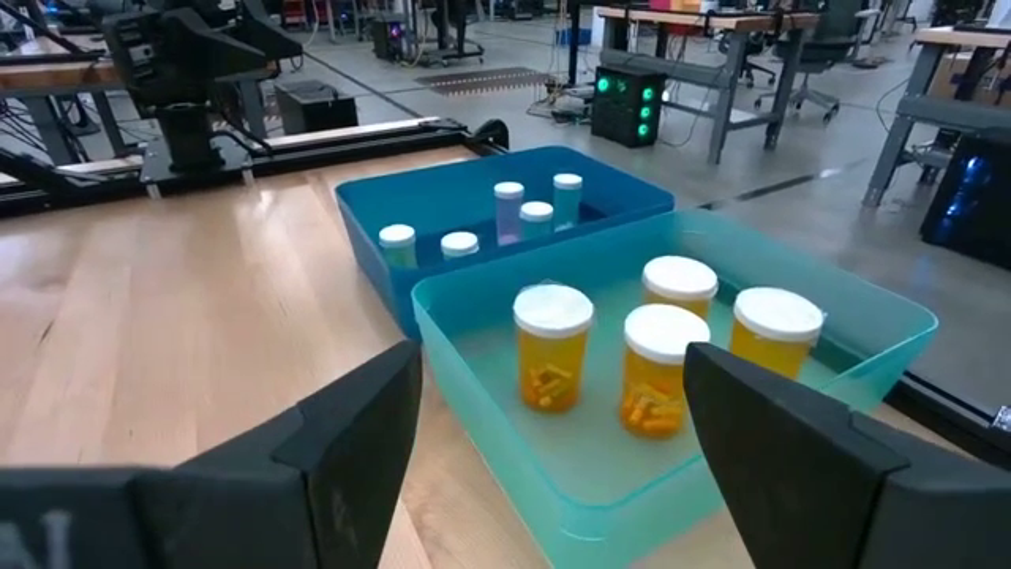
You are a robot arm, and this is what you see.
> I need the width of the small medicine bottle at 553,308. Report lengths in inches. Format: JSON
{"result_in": 1.5}
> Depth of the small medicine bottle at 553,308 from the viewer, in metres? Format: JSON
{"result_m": 0.293}
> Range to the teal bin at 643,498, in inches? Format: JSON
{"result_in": 7.6}
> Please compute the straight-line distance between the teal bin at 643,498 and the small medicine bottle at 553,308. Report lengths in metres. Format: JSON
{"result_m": 0.122}
